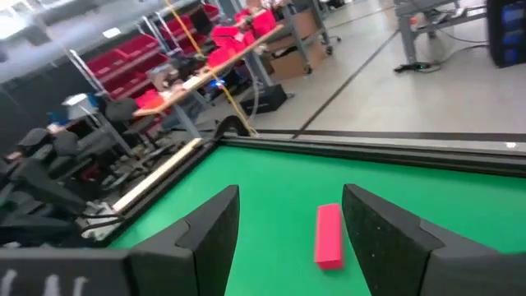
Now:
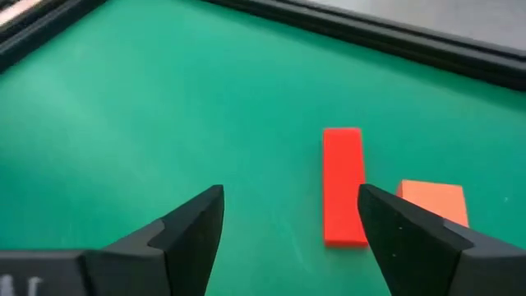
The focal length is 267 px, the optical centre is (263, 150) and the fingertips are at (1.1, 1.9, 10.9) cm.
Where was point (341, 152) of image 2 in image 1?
[327, 216]
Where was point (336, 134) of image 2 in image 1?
[325, 208]
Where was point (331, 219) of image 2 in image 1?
[320, 251]
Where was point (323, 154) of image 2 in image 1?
[317, 219]
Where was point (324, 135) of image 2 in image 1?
[318, 209]
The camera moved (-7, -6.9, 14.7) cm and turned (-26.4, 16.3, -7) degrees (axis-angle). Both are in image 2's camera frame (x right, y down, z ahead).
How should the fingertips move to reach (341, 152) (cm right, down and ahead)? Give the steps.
Same point in image 1: (327, 216)
Lens distortion: small
Without the rotation = (327, 216) rotated by (26.4, -16.3, 7) degrees = (248, 93)
Disparity in x = 248 - 341 = -93 px
Pixels from centre = 248 - 263 = -15 px
Depth = (focal length * move right - pixels from centre * move ahead) / disparity = (267 * (-7) - (-15) * 14.7) / (-93) = (-1869 - (-220.5)) / (-93) = -1648.5 / (-93) = 17.7 cm
Right of the camera = (x - centre x) * depth / focal length = (341 - 263) * 17.7 / 267 = 5.2 cm
Down from the camera = (y - centre y) * depth / focal length = (152 - 150) * 17.7 / 267 = 0.1 cm
From the fingertips = (right, down, depth) - fingertips = (5.2, 0.1, 17.7) - (1.1, 1.9, 10.9) = (4.1, -1.8, 6.8) cm
Between the fingers? no
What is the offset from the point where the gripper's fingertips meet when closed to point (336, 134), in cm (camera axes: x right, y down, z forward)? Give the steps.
Same point in image 1: (325, 208)
Lens distortion: small
Without the rotation = (325, 208) rotated by (26.4, -16.3, 7) degrees = (247, 85)
Disparity in x = 247 - 336 = -89 px
Pixels from centre = 247 - 263 = -16 px
Depth = (focal length * move right - pixels from centre * move ahead) / disparity = (267 * (-7) - (-16) * 14.7) / (-89) = (-1869 - (-235.2)) / (-89) = -1633.8 / (-89) = 18.4 cm
Right of the camera = (x - centre x) * depth / focal length = (336 - 263) * 18.4 / 267 = 5.0 cm
Down from the camera = (y - centre y) * depth / focal length = (134 - 150) * 18.4 / 267 = -1.1 cm
From the fingertips = (right, down, depth) - fingertips = (5.0, -1.1, 18.4) - (1.1, 1.9, 10.9) = (3.9, -3.0, 7.5) cm
Between the fingers? no
